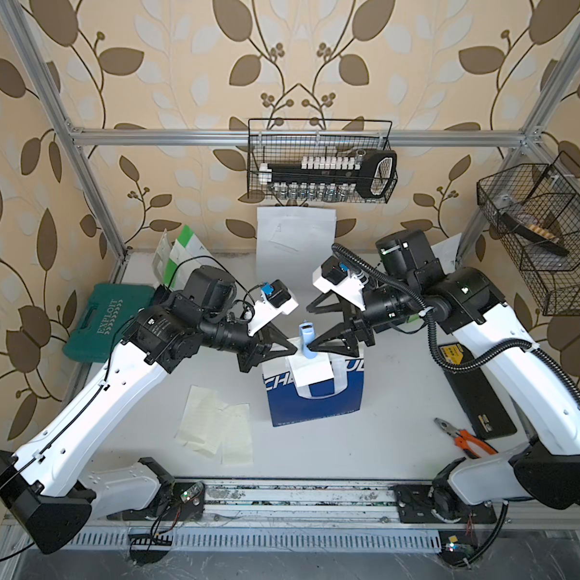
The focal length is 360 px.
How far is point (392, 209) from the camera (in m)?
1.127
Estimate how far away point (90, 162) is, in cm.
101.8
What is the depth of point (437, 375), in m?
0.936
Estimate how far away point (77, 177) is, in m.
1.016
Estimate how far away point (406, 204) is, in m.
1.113
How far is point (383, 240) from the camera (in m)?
0.533
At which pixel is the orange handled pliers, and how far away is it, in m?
(458, 435), 0.827 m
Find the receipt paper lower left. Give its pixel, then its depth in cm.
(232, 422), 87.0 cm
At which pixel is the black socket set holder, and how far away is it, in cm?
(369, 174), 85.6 cm
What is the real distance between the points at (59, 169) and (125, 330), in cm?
70.3
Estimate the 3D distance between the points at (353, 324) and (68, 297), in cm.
81.5
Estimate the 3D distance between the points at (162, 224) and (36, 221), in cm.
39.2
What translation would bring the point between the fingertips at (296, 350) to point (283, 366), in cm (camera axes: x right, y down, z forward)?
-2.1, 3.1, 1.6
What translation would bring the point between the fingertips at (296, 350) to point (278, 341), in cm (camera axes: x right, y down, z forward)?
-3.2, -2.2, -4.2
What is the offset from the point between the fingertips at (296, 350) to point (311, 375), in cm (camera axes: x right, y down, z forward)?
3.0, 5.0, 2.7
